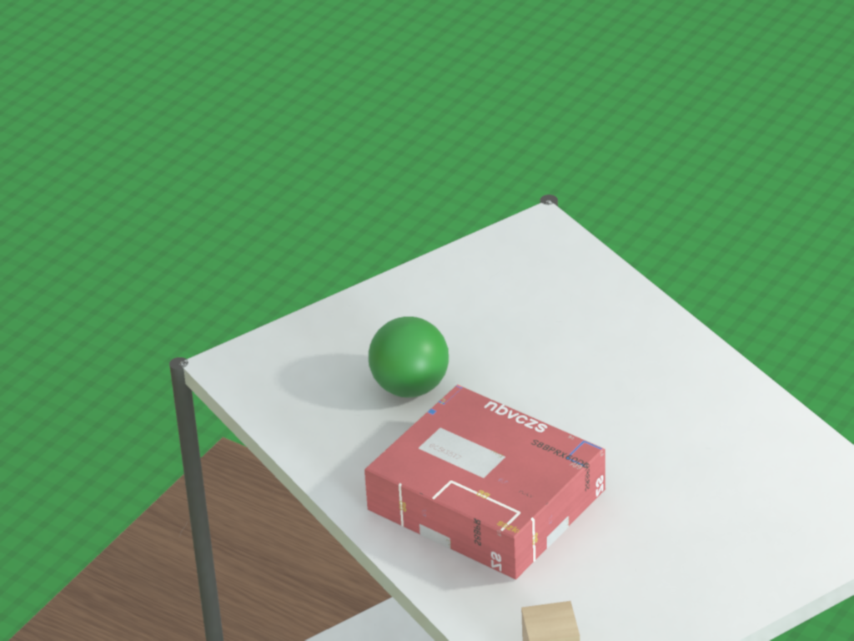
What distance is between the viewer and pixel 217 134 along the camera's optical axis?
372.4 centimetres

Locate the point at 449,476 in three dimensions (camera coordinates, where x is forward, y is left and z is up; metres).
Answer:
(1.299, -0.010, -0.072)

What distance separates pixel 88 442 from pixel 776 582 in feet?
6.726

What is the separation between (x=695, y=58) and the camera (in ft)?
12.518

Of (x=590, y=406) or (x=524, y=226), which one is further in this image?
(x=524, y=226)

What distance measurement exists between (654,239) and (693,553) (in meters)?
2.228

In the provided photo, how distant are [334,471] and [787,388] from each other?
1977 millimetres

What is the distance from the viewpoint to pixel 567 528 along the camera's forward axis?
1.307 meters

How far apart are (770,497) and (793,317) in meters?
2.072

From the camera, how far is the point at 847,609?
2.981m

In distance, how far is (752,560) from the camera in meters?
1.285

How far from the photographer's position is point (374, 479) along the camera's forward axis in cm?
130.6

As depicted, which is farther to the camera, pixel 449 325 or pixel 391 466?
pixel 449 325

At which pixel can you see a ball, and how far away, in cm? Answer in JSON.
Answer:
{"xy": [408, 356], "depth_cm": 136.0}

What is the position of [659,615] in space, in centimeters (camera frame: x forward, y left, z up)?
(126.0, -10.4, -13.2)

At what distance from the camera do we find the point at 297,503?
2.026 metres

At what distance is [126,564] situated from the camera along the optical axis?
1985 mm

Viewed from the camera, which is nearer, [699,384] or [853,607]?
[699,384]
